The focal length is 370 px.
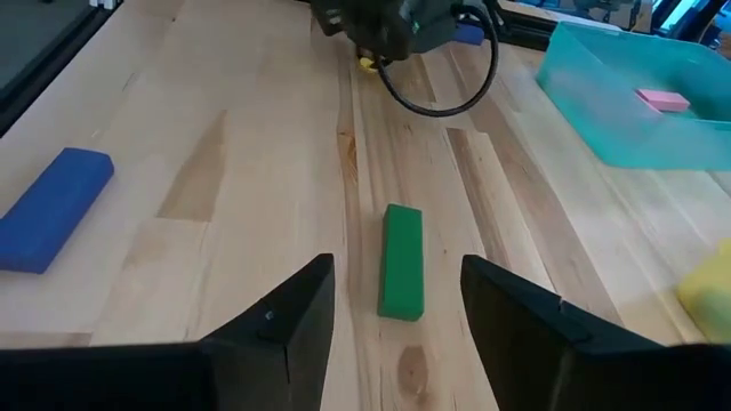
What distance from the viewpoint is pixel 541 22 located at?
562mm

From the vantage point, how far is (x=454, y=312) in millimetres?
222

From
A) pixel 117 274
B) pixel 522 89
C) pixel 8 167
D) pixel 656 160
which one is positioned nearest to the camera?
pixel 117 274

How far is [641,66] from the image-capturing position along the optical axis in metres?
0.51

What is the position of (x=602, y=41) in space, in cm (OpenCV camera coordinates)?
(29.0, -21.0, 46.7)

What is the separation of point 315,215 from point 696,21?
11.745 feet

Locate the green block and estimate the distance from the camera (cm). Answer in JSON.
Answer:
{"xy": [400, 262], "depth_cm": 22.1}

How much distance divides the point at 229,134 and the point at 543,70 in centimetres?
37.8

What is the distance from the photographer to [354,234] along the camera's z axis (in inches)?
9.58

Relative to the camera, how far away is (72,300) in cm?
17.8

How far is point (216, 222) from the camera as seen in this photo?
225 mm

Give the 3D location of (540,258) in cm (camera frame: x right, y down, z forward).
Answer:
(12.0, 3.7, 26.7)

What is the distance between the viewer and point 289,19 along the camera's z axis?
0.42 metres

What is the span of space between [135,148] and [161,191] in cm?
4.4

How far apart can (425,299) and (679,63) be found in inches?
21.95

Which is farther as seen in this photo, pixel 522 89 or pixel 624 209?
pixel 522 89

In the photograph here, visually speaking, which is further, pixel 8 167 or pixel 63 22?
pixel 63 22

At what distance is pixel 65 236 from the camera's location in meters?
0.19
